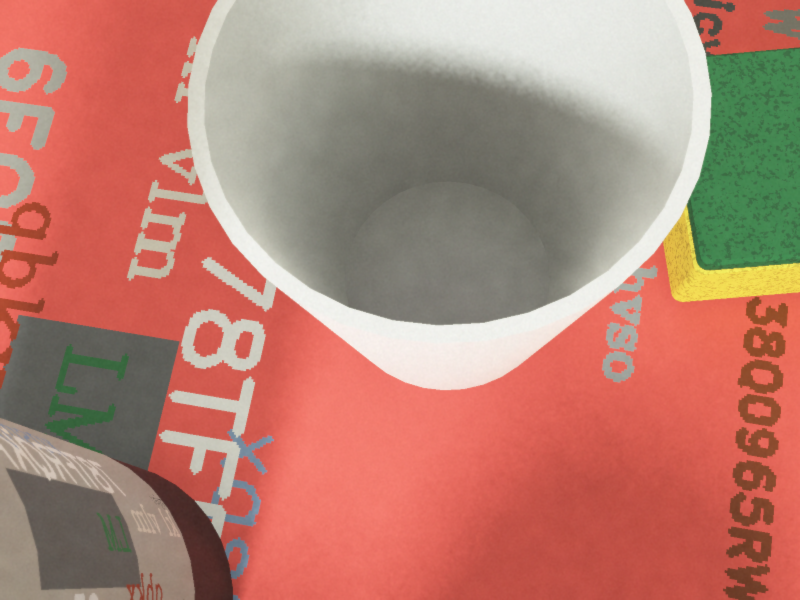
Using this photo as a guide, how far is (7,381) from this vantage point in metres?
0.271

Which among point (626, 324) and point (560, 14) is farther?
point (626, 324)

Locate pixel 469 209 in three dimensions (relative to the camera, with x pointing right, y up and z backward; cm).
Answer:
(2.0, 2.6, -27.4)

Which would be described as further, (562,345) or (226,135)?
(562,345)

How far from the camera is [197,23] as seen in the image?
0.987 ft

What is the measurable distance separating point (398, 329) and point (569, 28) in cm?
8.5

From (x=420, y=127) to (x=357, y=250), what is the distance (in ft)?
0.138

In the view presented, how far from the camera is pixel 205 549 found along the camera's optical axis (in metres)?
0.234

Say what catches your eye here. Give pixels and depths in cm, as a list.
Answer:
- cup (448,163): 26.8 cm

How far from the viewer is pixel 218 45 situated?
0.565 ft

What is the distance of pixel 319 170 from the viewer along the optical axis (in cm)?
23.4

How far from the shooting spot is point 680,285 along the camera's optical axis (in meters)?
0.257

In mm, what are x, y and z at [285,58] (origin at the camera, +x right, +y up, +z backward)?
(-24, 50, -197)

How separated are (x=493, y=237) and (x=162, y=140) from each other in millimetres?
105

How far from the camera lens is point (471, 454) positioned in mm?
259

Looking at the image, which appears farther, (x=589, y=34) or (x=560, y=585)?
(x=560, y=585)

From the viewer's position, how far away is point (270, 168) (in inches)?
8.05

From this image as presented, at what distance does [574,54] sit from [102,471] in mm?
131
